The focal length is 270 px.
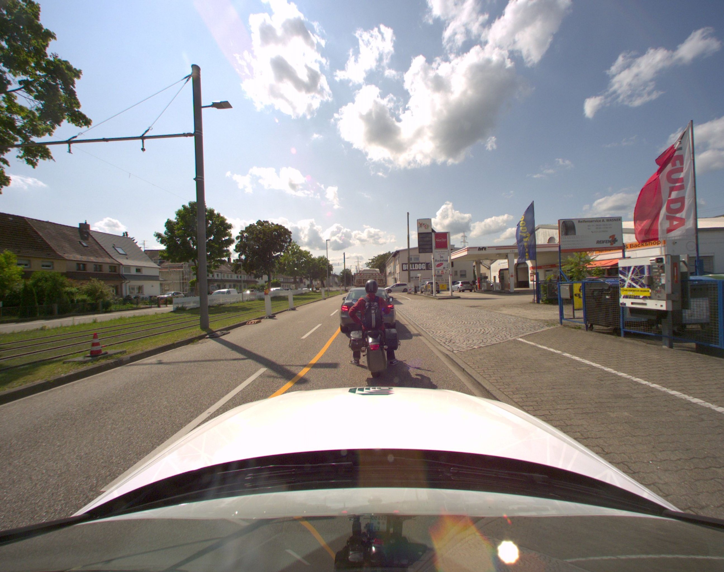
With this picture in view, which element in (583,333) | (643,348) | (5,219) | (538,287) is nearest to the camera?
(643,348)

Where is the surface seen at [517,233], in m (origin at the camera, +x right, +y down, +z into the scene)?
(9.40, -3.16, 16.89)

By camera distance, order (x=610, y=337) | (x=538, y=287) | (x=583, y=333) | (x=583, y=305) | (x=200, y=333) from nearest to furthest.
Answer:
(x=610, y=337)
(x=583, y=333)
(x=583, y=305)
(x=200, y=333)
(x=538, y=287)

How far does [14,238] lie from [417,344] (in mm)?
42543

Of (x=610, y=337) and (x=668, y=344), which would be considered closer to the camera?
(x=668, y=344)

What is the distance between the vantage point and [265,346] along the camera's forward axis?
7.14 m

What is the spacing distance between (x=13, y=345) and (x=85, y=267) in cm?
3183

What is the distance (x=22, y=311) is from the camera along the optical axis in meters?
22.5

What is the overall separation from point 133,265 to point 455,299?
143 feet

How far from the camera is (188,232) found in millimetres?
22976

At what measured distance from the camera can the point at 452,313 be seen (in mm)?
12567

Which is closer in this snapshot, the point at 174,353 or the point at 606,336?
the point at 606,336

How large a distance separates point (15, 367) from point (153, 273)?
145 feet

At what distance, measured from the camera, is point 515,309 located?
1301 cm

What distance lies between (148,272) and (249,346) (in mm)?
45363

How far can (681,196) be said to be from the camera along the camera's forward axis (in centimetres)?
846

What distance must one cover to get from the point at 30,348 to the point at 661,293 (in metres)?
16.4

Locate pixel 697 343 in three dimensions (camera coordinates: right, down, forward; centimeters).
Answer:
(596, 105, 488)

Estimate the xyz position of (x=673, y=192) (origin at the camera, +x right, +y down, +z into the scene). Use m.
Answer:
(9.69, -2.86, 8.55)

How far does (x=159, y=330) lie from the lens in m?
11.3

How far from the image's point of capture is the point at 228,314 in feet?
57.3

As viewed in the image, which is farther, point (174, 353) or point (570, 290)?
point (570, 290)

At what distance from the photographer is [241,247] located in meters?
39.9
